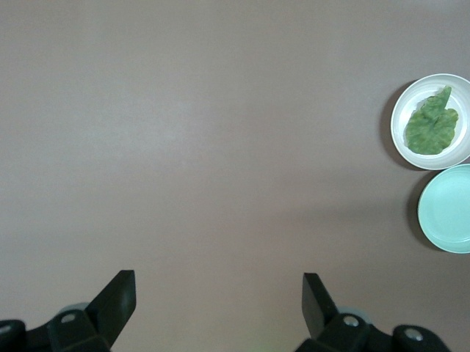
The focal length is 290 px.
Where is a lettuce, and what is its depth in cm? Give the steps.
Location: (433, 125)
Endpoints: (419, 107), (452, 140)
Apparent size = √((452 - 419)² + (140 - 107)²) = 47 px
True size ≈ 10.0 cm
Distance from the camera = focal length · true size / apparent size = 290 · 10.0 / 47 = 61.7 cm
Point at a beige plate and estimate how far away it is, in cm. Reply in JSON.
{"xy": [402, 116], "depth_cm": 61.0}
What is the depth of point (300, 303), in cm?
67.1
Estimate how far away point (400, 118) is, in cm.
61.0
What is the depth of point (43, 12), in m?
0.609
